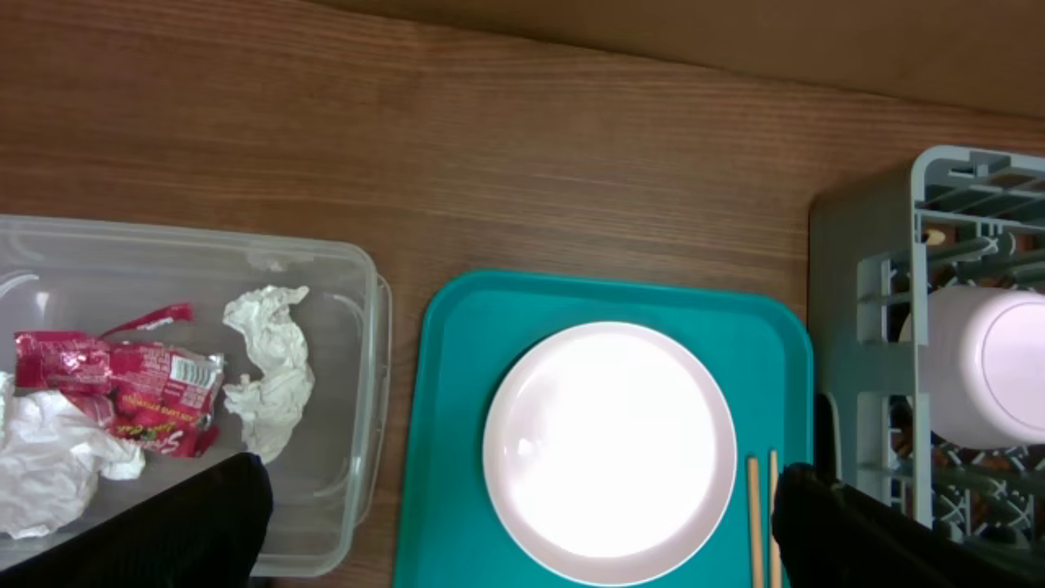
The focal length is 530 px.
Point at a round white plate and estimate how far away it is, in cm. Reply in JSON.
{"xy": [608, 438], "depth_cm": 40.1}
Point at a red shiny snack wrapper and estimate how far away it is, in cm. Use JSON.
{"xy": [142, 386], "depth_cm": 36.4}
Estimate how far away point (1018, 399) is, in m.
0.33
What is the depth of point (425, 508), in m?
0.39
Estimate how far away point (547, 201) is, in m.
0.43
